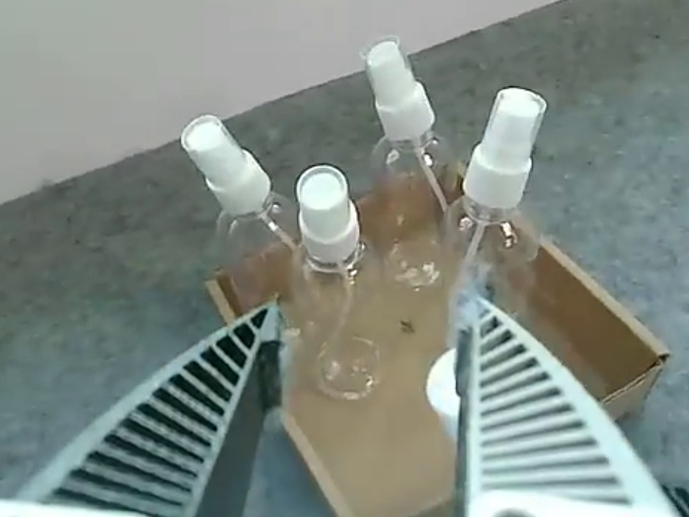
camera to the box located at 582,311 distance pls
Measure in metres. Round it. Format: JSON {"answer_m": 0.31}
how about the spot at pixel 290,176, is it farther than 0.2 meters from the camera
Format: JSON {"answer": true}
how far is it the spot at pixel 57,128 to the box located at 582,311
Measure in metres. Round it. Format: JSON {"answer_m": 0.34}
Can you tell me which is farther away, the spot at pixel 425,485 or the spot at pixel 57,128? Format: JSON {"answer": "spot at pixel 57,128"}
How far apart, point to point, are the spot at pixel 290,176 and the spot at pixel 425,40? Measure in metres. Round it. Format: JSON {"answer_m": 0.18}
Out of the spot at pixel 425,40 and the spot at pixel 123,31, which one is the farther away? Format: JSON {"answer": "spot at pixel 425,40"}
